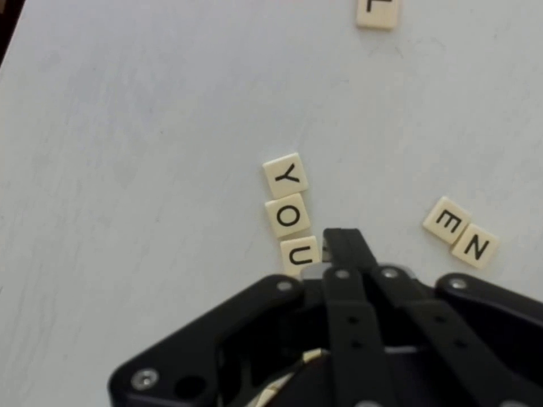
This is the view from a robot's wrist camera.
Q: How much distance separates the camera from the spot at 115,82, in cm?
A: 19.6
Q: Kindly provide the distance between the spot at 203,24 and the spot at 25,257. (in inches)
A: 5.7
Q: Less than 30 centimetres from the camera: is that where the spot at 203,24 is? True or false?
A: true
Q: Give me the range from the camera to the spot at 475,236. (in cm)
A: 21.2
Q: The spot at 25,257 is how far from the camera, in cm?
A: 20.8
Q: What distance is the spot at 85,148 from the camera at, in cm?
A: 20.0
